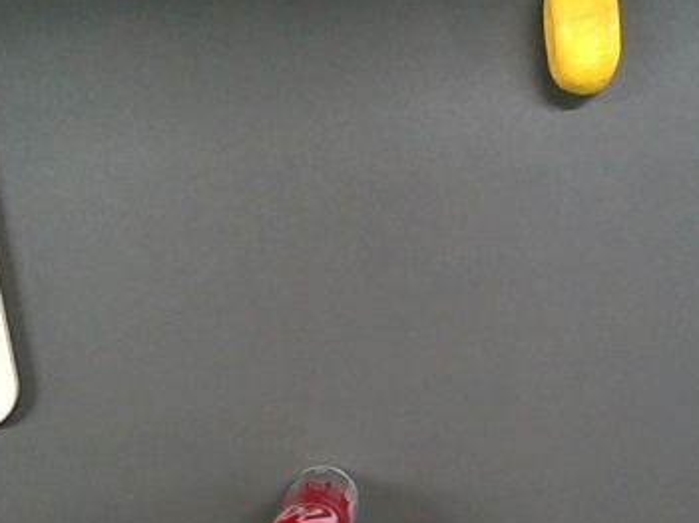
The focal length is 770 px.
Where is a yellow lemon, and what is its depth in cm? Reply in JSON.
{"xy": [578, 10], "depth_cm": 48.2}
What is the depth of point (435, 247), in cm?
55.7
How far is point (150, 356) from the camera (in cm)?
56.7
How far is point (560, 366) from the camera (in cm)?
57.5
